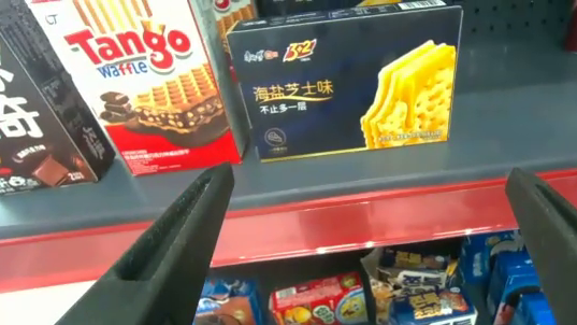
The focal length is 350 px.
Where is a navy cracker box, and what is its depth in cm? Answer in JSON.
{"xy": [347, 80], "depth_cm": 25.4}
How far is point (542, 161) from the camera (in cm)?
25.9
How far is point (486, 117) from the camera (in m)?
0.310
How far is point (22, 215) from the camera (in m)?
0.268
